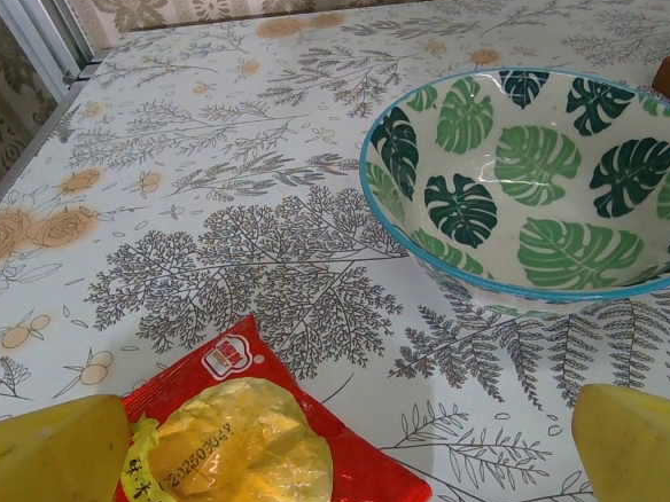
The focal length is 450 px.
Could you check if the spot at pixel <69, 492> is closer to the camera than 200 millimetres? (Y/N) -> Y
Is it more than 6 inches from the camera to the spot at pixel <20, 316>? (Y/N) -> Y
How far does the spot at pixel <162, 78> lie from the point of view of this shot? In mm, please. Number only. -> 342
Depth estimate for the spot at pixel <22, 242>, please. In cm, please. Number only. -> 23.8
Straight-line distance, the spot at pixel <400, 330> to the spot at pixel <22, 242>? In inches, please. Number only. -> 8.1
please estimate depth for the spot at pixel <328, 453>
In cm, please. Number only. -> 13.5
